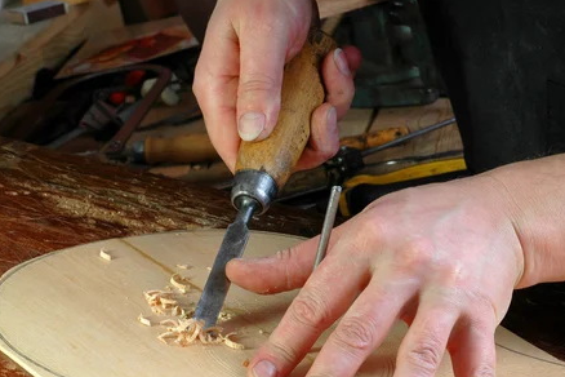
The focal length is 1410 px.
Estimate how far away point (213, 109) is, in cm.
86.8
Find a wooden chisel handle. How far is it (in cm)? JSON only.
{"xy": [290, 114], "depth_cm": 84.9}
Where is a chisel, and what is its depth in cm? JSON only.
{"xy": [268, 164], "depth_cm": 82.1}
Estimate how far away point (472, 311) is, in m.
0.71
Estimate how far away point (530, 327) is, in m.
0.83
